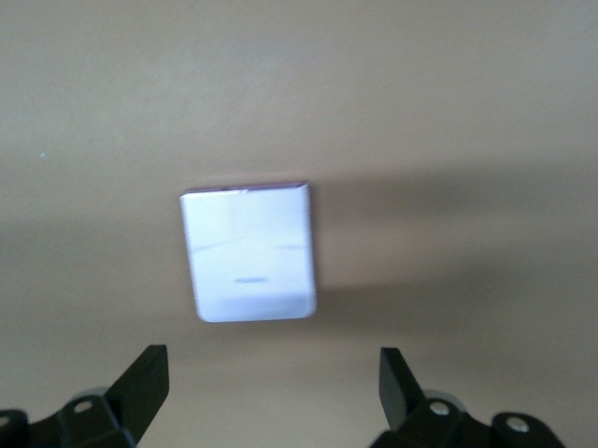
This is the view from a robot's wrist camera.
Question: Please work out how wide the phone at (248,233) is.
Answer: The physical width of the phone at (248,233) comes out to 7.4 cm.

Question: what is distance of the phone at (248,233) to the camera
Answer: From where the picture was taken, the phone at (248,233) is about 21.5 cm away.

